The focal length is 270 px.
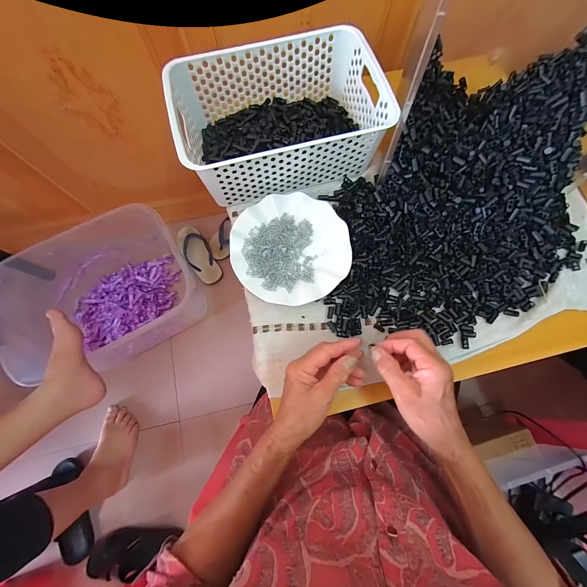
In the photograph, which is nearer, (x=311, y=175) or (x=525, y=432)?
(x=311, y=175)

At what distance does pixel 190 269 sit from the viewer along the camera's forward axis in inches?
35.79

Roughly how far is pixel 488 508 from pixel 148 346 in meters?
0.87

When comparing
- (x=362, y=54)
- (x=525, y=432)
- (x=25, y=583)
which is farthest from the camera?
(x=25, y=583)

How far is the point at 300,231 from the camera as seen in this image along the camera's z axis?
43.7cm

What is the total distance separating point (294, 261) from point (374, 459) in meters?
0.30

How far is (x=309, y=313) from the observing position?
1.350 feet

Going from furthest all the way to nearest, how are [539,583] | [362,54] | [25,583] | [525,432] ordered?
1. [25,583]
2. [525,432]
3. [362,54]
4. [539,583]

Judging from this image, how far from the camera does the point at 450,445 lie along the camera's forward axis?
10.77 inches

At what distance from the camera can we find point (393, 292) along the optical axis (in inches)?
16.45

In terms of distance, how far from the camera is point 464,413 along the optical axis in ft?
2.84

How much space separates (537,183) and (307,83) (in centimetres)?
39.8

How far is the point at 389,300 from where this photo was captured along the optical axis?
1.347 feet

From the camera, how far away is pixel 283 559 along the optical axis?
0.22 metres

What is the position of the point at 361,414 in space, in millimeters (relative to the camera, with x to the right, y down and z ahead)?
(111, 196, 433)

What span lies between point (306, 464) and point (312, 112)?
57.5cm

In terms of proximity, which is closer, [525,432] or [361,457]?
[361,457]

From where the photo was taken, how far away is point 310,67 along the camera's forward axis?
17.69 inches

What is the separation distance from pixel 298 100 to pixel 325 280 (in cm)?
34.6

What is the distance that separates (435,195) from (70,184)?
0.88m

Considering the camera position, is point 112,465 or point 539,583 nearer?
point 539,583

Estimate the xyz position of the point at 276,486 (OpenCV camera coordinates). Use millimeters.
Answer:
(-21, 244, 336)

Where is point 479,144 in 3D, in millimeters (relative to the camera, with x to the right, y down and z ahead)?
(278, -222, 398)
